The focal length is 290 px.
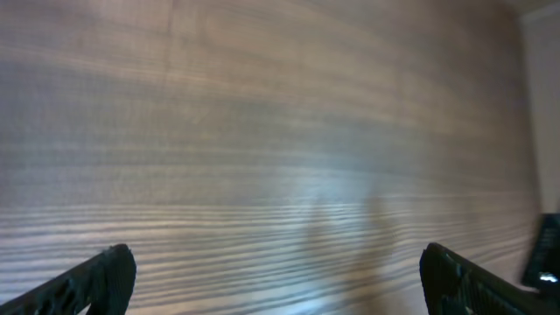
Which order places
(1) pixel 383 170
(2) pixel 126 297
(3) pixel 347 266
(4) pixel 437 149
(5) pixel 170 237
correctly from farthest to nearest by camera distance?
(4) pixel 437 149 > (1) pixel 383 170 > (3) pixel 347 266 > (5) pixel 170 237 > (2) pixel 126 297

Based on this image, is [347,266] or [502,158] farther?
[502,158]

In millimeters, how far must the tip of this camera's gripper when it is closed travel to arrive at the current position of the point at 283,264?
260

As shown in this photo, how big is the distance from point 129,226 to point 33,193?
77mm

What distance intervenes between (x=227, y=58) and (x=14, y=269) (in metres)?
0.272

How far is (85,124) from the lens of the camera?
0.251m

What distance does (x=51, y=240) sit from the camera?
0.231 meters

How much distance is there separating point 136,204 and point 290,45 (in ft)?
0.874

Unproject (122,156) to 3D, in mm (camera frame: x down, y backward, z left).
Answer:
(-2, -263, 147)

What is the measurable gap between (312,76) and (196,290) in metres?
0.297

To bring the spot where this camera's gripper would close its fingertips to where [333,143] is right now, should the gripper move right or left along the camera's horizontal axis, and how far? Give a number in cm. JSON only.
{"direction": "right", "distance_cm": 7.5}

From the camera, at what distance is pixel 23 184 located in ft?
0.739

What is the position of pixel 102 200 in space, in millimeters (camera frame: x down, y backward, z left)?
(38, -252, 159)

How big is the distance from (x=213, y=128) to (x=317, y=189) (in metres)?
0.155

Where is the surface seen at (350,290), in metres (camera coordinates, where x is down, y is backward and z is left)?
(0.180, -0.385, -0.095)

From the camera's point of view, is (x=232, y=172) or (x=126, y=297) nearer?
(x=126, y=297)

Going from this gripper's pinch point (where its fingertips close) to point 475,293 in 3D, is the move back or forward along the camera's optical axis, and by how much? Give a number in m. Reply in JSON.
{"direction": "back", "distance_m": 0.026}

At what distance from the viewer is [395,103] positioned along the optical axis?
18.70 inches

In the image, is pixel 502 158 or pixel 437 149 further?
pixel 502 158

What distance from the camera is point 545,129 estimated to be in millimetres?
767

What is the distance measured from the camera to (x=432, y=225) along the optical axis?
0.495m

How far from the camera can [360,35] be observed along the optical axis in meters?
0.449

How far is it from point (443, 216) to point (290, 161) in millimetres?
338

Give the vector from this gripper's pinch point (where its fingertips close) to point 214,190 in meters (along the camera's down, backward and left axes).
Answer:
(0.001, -0.209, 0.069)

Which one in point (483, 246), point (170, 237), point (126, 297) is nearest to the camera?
point (126, 297)

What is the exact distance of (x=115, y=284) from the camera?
0.276 feet

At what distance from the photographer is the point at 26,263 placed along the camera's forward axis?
0.221m
